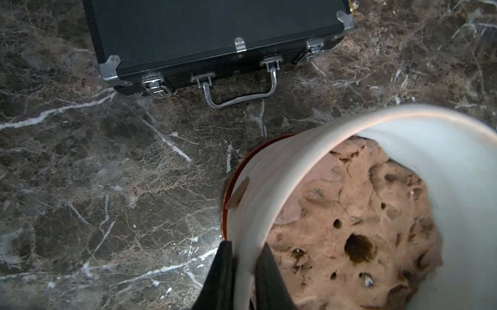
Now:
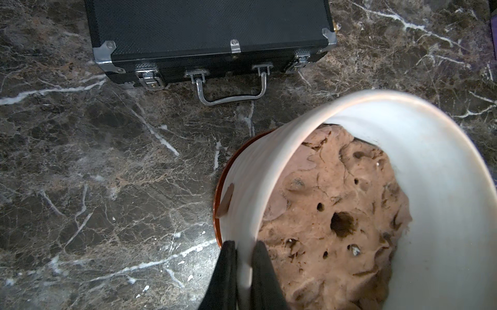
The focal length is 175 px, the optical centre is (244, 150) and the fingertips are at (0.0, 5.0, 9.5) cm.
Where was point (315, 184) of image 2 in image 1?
[336, 198]
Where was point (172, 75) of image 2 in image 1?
[178, 81]
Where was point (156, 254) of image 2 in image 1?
[176, 258]
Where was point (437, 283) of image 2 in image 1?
out of view
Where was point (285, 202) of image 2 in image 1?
[299, 209]
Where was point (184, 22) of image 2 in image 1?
[185, 26]
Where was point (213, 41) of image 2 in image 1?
[216, 42]
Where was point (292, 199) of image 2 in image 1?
[308, 208]
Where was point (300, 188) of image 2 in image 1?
[318, 199]
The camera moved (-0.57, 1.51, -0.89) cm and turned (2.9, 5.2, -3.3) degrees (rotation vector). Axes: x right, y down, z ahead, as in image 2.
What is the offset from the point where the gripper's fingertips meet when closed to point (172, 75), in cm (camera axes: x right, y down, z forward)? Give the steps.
In image 1: (178, 81)
Lens distortion: small, but non-square pixels can throw off triangulation
Estimated depth ≈ 23.0 cm
Right of the camera ≈ -9.4 cm
Down from the camera ≈ -9.2 cm
From the fingertips = (right, down, depth) - fingertips = (-9.4, -9.2, 23.0) - (0.0, 5.0, 9.5) = (-9.4, -14.2, 13.5) cm
Between the fingers? no
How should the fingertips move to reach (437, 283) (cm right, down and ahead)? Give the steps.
In image 1: out of view, so can't triangulate
Estimated depth ≈ 13.7 cm
Right of the camera ≈ 15.2 cm
Down from the camera ≈ 9.9 cm
From the fingertips = (right, down, depth) - fingertips = (15.2, 9.9, 13.7) - (0.0, 5.0, 9.5) = (15.2, 4.9, 4.2) cm
Between the fingers? no
